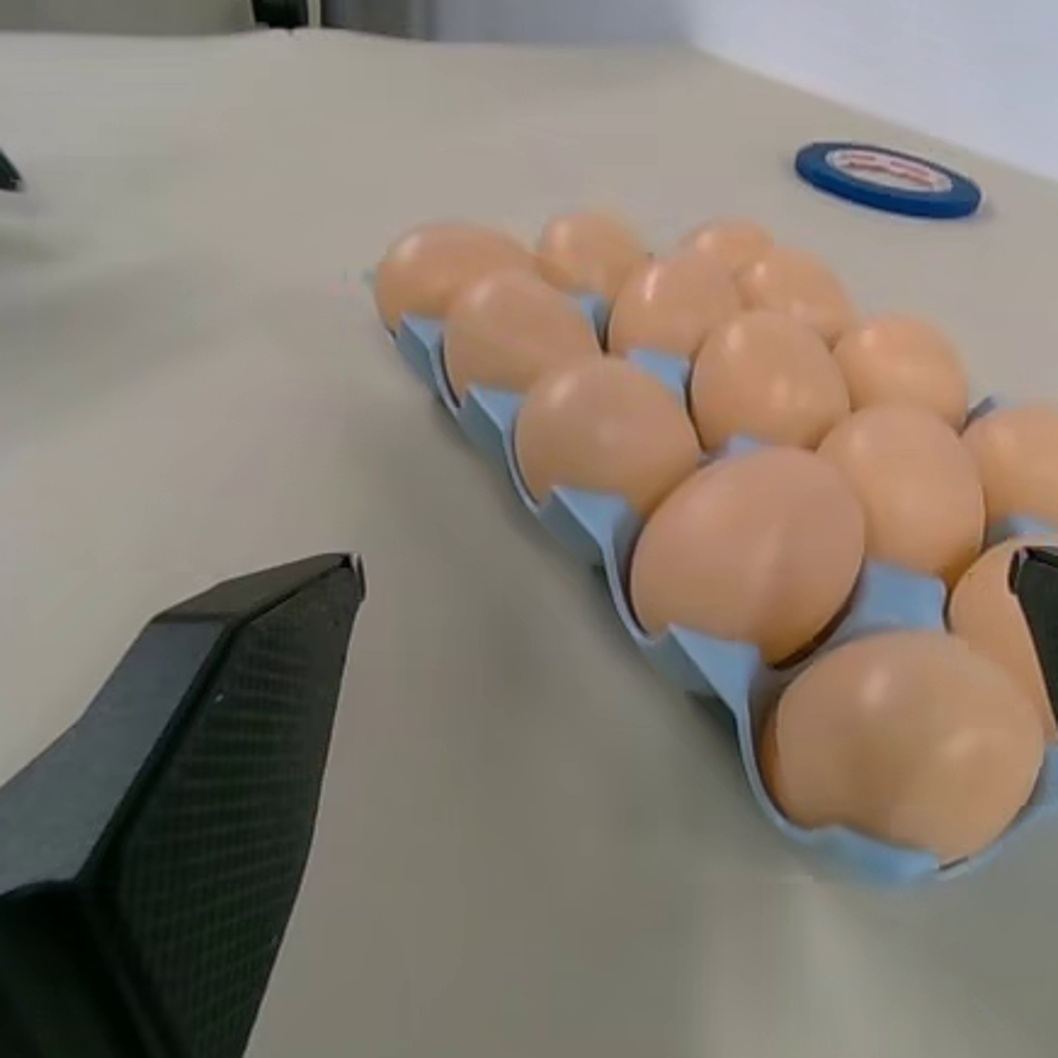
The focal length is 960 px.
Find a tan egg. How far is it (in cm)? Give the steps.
Pixel: (746, 556)
Endpoints: (648, 523), (858, 572)
Size in the image = sqrt((858 - 648)^2 + (572 - 523)^2) = 216 px
Actual size ≈ 4.3 cm
Distance from the camera = focal length * actual size / size in the image = 960 * 4.3 / 216 = 19.1 cm
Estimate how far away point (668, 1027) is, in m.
0.144
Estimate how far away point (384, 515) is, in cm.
24.4
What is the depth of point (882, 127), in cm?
73.1
